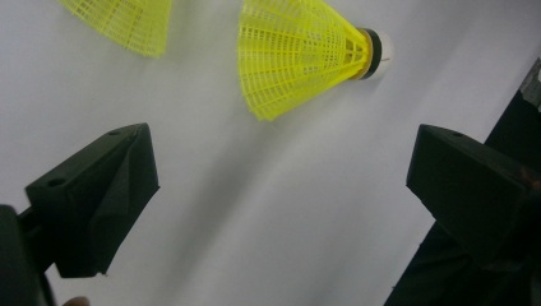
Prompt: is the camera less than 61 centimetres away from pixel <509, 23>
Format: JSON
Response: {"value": true}

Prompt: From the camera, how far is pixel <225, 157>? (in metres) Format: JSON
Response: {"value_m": 0.165}

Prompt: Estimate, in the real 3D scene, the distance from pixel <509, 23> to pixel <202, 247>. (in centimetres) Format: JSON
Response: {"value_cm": 33.8}

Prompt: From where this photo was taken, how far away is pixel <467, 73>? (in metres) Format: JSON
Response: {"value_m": 0.239}

